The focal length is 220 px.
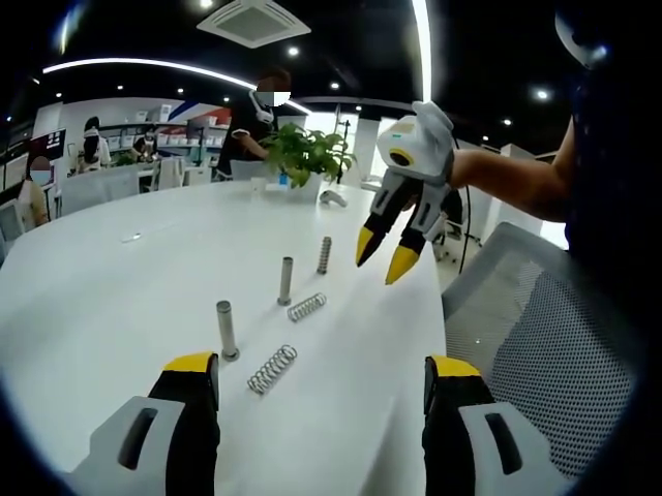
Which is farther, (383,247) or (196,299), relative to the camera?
(383,247)

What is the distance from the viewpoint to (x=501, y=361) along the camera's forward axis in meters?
0.152

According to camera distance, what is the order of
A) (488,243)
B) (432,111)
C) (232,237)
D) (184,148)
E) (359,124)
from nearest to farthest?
(432,111) → (488,243) → (232,237) → (184,148) → (359,124)

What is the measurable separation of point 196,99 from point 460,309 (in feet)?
18.183

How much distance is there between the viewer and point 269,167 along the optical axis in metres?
0.828

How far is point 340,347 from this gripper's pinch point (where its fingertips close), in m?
0.094

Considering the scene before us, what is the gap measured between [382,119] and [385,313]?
5.409m

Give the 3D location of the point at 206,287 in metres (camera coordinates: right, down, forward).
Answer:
(-0.155, 0.041, 0.249)

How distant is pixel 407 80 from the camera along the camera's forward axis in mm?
2812

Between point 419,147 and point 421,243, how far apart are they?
0.103 m

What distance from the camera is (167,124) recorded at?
3.005m

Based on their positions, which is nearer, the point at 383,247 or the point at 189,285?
the point at 189,285

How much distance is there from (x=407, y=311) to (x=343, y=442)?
0.199 meters

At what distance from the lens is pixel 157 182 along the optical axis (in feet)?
6.162

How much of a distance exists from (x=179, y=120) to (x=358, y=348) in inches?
211.00

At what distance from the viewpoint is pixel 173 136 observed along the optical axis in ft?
10.606

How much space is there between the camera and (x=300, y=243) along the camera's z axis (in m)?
0.441

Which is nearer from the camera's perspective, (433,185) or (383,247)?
(433,185)

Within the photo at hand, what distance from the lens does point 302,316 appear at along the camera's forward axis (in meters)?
0.237

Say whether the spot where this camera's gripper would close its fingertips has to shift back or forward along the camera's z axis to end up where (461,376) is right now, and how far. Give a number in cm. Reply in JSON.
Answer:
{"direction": "back", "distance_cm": 3.9}

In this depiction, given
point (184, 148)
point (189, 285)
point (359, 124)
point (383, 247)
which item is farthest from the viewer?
point (359, 124)

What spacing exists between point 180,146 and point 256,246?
4.780m

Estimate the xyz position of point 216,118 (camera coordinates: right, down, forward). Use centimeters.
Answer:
(-249.5, -312.3, 377.0)

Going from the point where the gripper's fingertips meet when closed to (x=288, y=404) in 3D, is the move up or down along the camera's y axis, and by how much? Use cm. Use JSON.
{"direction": "down", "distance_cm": 5.4}

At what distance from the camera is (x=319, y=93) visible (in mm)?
4065

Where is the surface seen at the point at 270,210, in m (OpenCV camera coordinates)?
(-0.180, -0.146, 0.673)

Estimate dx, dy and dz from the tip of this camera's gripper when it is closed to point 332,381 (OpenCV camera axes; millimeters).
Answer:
(1, 48, 48)
